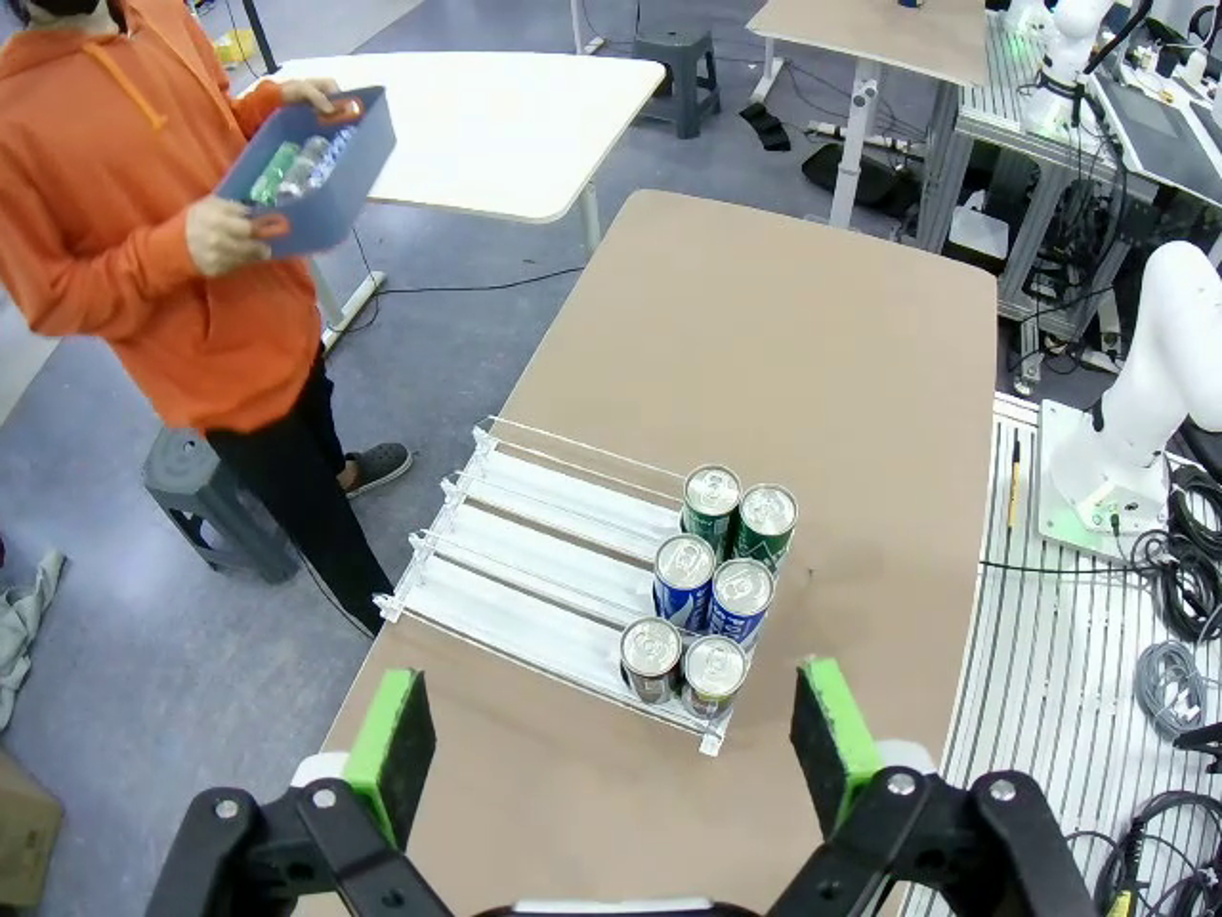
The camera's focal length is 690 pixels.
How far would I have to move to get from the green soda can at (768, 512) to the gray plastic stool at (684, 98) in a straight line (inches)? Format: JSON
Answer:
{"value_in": 98.5}
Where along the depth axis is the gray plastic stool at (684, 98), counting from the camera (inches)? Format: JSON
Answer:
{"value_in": 100.4}
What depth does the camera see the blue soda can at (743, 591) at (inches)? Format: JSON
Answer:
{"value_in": 21.7}
